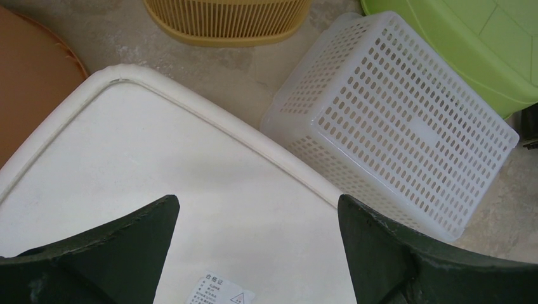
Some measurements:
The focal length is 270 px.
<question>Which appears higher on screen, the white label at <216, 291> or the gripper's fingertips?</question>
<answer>the gripper's fingertips</answer>
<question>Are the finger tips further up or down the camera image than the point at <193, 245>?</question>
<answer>up</answer>
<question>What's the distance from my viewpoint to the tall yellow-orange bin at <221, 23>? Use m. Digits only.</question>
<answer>0.340</answer>
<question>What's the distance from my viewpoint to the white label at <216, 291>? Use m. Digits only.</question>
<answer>0.214</answer>
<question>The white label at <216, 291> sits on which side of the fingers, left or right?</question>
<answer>left</answer>
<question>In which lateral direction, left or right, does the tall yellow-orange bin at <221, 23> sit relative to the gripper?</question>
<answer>left</answer>
